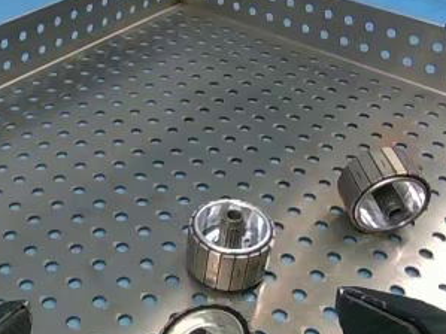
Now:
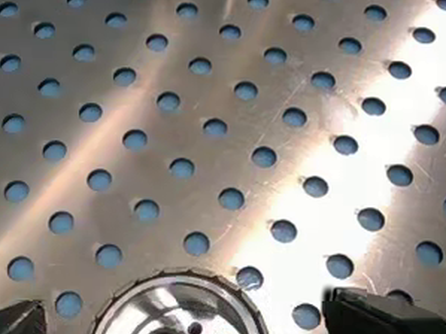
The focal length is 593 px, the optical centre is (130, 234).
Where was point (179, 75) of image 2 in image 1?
out of view
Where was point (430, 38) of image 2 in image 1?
out of view
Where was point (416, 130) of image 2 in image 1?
out of view
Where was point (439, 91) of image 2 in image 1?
out of view
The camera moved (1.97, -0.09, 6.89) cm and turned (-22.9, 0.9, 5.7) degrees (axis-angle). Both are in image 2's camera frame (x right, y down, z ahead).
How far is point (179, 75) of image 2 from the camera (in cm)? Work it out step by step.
Same point in image 1: out of view, so can't triangulate
Depth by eye ≈ 18.4 cm
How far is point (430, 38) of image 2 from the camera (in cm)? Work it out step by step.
Same point in image 1: out of view, so can't triangulate
Depth by eye ≈ 18.4 cm
